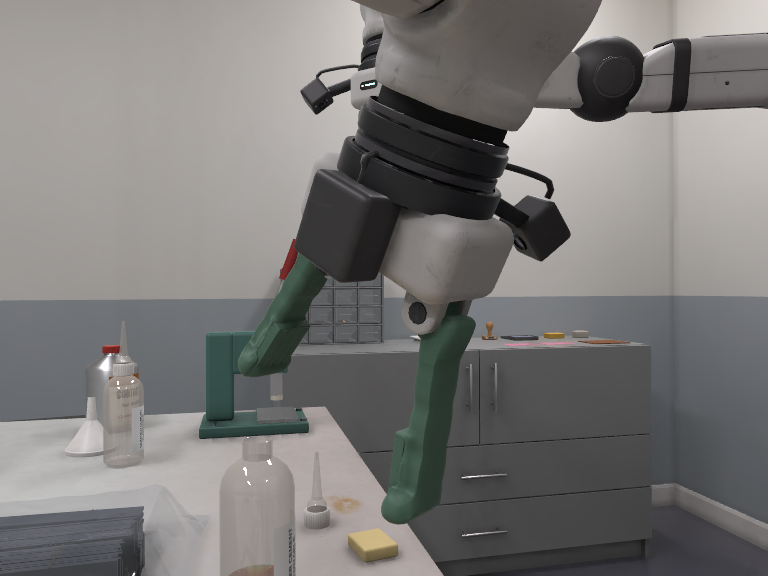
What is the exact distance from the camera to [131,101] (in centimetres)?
236.9

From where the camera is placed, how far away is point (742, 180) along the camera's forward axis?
8.248ft

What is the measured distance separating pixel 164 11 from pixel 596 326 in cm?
228.9

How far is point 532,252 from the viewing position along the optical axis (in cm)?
30.4

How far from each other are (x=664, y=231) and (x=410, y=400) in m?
1.629

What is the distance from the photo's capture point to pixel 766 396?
240.2 centimetres

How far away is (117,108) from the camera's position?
235.7 centimetres

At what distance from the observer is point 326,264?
0.768 ft

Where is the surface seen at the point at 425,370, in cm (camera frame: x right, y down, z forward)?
(1.7, 3.4, 25.0)

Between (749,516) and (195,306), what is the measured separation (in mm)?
2407

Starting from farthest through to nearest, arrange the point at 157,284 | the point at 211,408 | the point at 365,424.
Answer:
1. the point at 157,284
2. the point at 365,424
3. the point at 211,408

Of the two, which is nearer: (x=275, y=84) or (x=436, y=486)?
(x=436, y=486)

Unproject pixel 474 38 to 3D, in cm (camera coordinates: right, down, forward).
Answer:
(3.1, -8.5, 20.7)

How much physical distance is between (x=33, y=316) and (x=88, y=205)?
46.6cm

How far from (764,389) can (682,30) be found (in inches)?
66.04

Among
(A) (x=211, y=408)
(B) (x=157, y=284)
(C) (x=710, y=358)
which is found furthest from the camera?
(C) (x=710, y=358)

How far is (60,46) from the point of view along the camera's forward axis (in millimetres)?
2312

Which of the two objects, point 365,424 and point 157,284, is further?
point 157,284

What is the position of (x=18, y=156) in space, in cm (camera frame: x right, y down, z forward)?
(-137.2, -49.4, 227.8)

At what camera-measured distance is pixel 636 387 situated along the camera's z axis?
7.544ft

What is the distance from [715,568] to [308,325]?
2509 millimetres

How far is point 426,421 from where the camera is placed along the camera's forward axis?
252 millimetres
